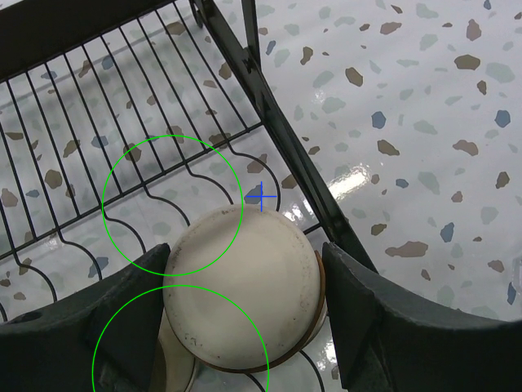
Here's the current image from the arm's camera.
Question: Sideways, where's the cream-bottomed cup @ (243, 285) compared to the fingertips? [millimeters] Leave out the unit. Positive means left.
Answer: 1

